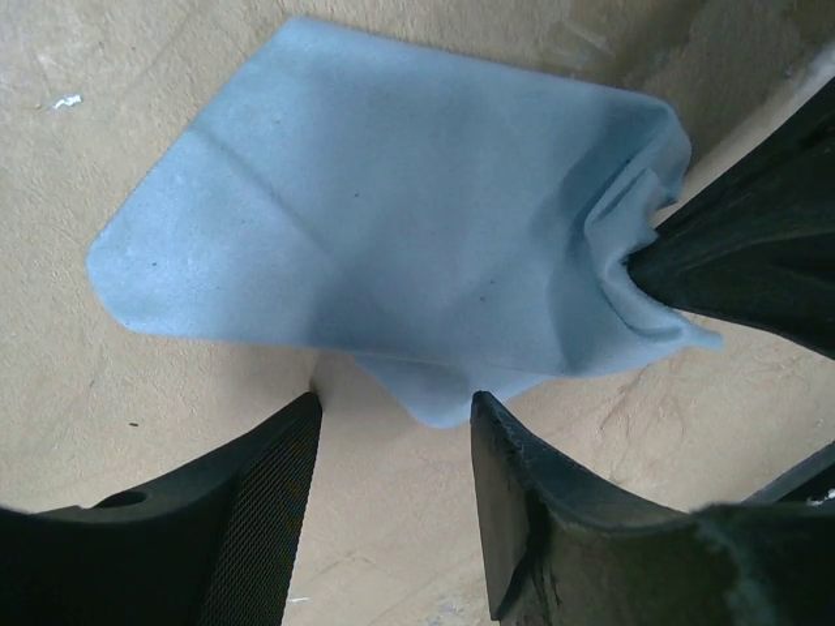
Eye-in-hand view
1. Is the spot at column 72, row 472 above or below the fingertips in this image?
below
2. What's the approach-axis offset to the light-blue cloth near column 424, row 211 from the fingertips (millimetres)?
15 mm
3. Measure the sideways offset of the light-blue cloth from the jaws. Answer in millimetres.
right by 8 mm
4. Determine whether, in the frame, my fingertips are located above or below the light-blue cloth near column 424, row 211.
below
